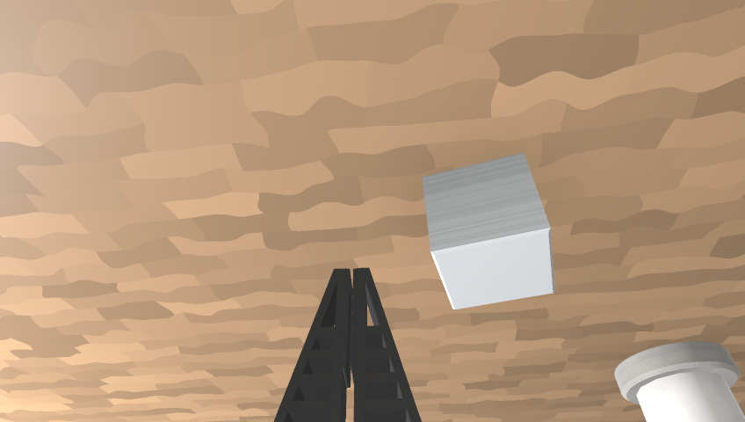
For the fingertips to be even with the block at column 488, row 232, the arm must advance 4.6 cm.
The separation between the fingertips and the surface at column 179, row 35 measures 12.0 cm.
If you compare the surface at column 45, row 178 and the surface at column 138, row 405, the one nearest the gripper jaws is the surface at column 45, row 178.
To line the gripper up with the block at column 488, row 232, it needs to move 5.6 cm to the right.
